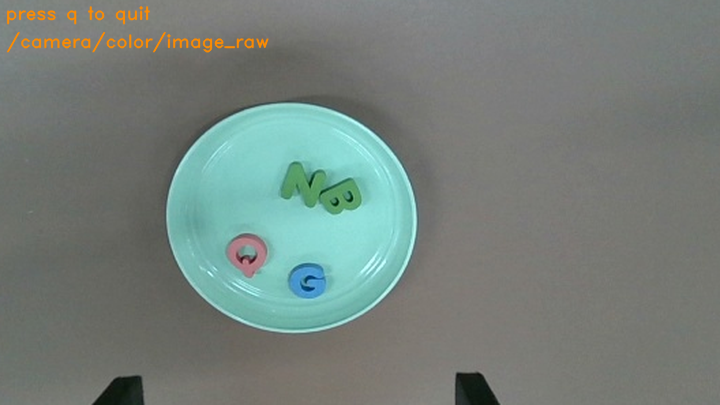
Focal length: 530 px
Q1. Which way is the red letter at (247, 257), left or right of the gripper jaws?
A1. left

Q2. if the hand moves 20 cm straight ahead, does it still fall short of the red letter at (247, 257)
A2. yes

